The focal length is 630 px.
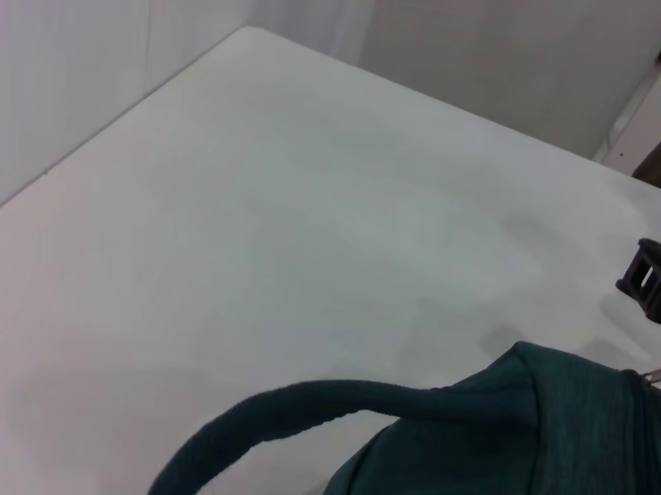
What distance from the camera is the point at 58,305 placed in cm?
40.7

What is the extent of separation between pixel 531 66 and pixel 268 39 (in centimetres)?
99.6

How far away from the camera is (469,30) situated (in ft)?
5.000

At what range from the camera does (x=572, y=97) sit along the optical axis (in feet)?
5.131

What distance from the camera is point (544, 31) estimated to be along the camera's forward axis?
4.853ft

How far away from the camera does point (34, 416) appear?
0.351 metres

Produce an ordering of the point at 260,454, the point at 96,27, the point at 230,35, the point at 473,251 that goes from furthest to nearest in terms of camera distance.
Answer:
the point at 230,35, the point at 473,251, the point at 96,27, the point at 260,454

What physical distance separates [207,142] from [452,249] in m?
0.243

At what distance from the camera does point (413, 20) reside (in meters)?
1.550

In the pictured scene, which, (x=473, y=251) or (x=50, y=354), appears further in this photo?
(x=473, y=251)

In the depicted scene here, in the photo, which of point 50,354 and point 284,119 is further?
point 284,119

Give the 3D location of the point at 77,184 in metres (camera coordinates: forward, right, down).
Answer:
(0.489, -0.190, -0.051)

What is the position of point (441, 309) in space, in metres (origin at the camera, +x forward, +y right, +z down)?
(0.501, 0.093, 0.047)

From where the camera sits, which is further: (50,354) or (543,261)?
(543,261)

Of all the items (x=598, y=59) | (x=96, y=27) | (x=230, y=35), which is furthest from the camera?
(x=598, y=59)

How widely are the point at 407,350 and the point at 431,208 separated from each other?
0.602 ft

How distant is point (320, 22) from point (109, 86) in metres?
0.652

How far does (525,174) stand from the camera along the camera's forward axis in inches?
27.30

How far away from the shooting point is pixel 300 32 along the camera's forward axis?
1003 millimetres

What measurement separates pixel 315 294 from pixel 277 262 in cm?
4.1

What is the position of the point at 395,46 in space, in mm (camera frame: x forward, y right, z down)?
(1605, 180, -519)

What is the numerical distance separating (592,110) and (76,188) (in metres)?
1.416

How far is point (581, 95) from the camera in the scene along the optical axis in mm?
1555
